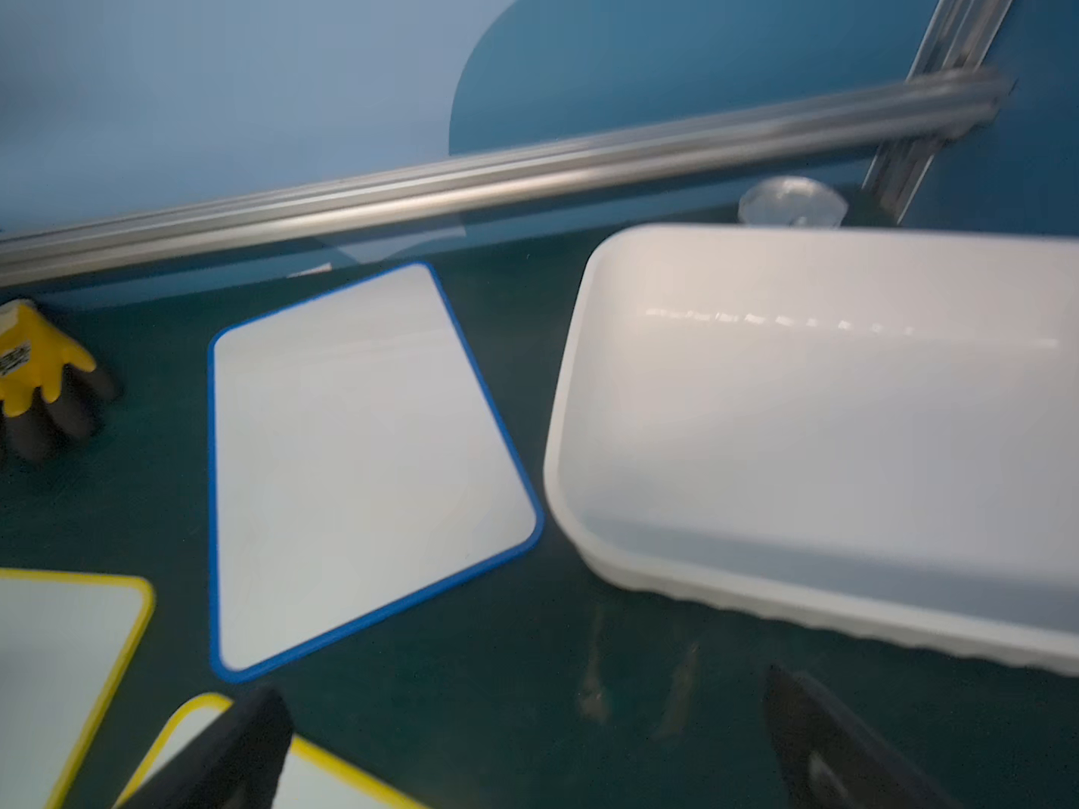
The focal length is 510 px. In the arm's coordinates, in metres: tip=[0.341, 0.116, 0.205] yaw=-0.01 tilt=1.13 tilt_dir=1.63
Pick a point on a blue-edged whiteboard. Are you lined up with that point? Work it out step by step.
Blue-edged whiteboard: pixel (356, 471)
Spot straight below the gripper: (570, 803)
Gap right in the image ≈ -0.147 m
Gap up in the image ≈ 0.189 m
Image right, in the arm's axes = (cos(yaw), sin(yaw)) = (cos(-0.01), sin(-0.01)) = (1.000, -0.010)
Image up, in the arm's axes = (-sin(yaw), cos(yaw)) = (0.010, 1.000)
Move = gap right · image right + gap up · image up = -0.147 · (1.000, -0.010) + 0.189 · (0.010, 1.000) = (-0.145, 0.190) m
New position = tip + move = (0.341, 0.116) + (-0.145, 0.190) = (0.196, 0.306) m
Length of the move = √((-0.145)² + 0.190²) = 0.239 m
Lined up (within 0.02 m)? 0.239 ≥ 0.02, so no
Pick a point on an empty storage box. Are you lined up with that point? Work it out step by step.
Empty storage box: pixel (890, 471)
Spot straight below the gripper: (570, 803)
Gap right in the image ≈ 0.209 m
Gap up in the image ≈ 0.161 m
Image right, in the arm's axes = (cos(yaw), sin(yaw)) = (cos(-0.01), sin(-0.01)) = (1.000, -0.010)
Image up, in the arm's axes = (-sin(yaw), cos(yaw)) = (0.010, 1.000)
Move = gap right · image right + gap up · image up = 0.209 · (1.000, -0.010) + 0.161 · (0.010, 1.000) = (0.211, 0.159) m
New position = tip + move = (0.341, 0.116) + (0.211, 0.159) = (0.552, 0.275) m
Length of the move = √(0.211² + 0.159²) = 0.264 m
Lined up (within 0.02 m)? 0.264 ≥ 0.02, so no
